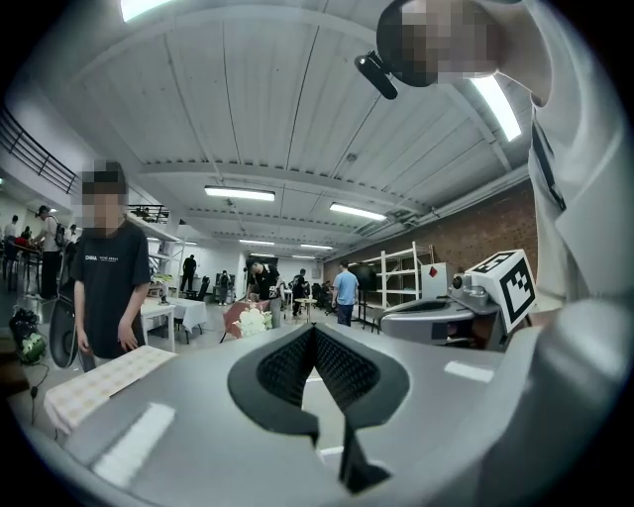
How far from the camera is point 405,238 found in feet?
12.445

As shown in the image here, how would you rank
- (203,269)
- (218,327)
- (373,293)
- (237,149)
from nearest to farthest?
1. (237,149)
2. (218,327)
3. (373,293)
4. (203,269)

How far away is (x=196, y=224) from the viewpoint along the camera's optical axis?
4.125 m

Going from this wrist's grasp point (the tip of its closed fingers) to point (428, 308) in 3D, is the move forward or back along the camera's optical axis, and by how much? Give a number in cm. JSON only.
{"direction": "forward", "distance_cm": 6.0}

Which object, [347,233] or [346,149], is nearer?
[346,149]

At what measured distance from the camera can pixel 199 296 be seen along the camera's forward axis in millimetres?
3311

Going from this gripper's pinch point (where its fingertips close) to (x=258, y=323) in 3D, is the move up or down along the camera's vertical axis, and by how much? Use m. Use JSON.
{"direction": "down", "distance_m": 0.209}

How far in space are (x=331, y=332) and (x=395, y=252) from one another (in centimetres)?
465.9

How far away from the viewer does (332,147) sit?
72.09 inches

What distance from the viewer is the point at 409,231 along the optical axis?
12.063 feet

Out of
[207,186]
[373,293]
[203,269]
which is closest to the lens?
[207,186]

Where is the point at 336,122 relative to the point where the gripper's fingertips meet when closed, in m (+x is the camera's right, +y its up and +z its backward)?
(0.259, 1.590, -1.333)

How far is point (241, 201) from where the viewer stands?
3346 millimetres

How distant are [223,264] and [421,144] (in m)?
6.858

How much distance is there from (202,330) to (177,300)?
3.074ft

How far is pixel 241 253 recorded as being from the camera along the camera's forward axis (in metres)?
5.823

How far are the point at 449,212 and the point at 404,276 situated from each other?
199.7cm

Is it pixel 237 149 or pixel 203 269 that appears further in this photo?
pixel 203 269

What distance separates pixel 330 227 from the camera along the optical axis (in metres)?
4.670

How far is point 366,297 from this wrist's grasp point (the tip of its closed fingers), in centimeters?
468.1

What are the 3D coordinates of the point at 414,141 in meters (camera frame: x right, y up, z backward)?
(1.356, 1.485, -1.513)

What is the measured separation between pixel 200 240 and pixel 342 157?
20.509 ft

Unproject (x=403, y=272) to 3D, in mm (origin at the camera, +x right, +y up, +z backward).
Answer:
(2060, -505, -3106)

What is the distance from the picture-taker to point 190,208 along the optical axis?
348.2 cm

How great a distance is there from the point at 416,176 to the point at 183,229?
751.1 centimetres

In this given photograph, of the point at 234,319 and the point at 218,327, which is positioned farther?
the point at 218,327

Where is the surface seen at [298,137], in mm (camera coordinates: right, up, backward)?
(-201, 1501, -1680)
